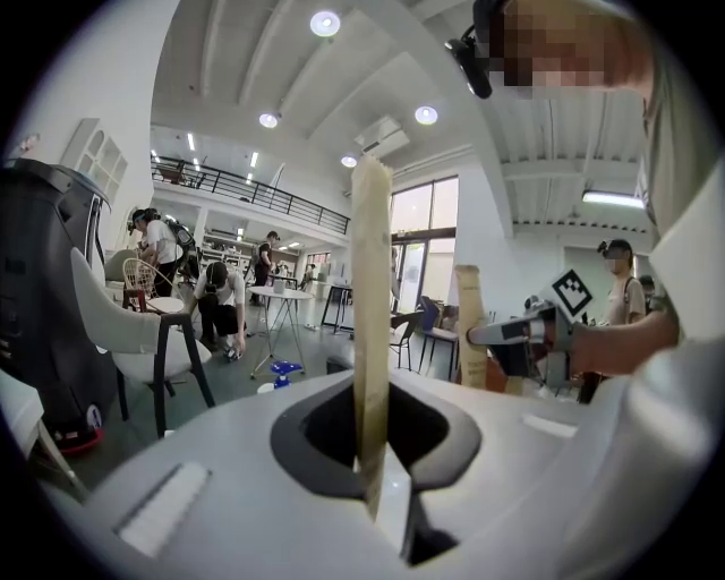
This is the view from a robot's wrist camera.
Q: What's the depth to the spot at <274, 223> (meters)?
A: 4.92
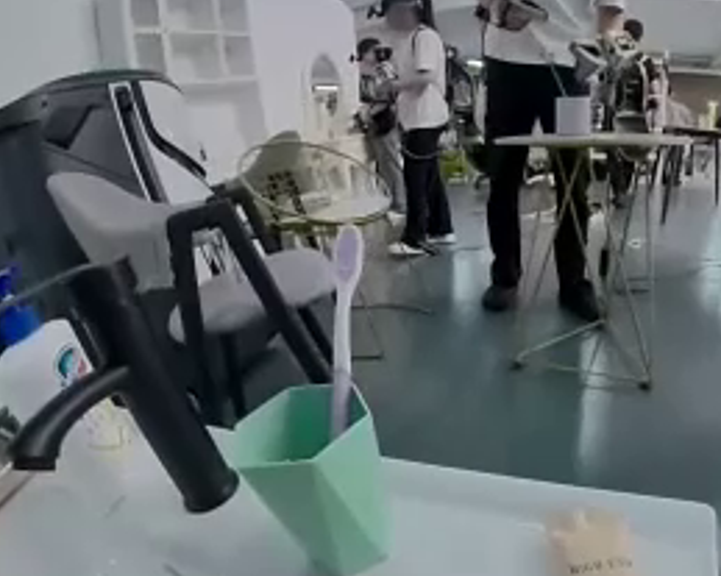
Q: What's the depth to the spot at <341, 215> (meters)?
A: 1.53
